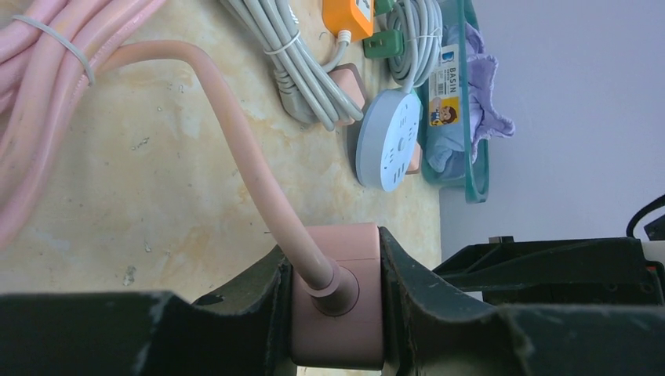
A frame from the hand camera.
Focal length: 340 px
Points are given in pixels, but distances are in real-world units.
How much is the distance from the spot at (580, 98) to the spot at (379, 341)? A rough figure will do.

about 29 inches

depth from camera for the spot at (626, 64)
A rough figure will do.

about 24 inches

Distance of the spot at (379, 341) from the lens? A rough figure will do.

about 4 inches

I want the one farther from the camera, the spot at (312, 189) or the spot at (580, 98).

the spot at (580, 98)

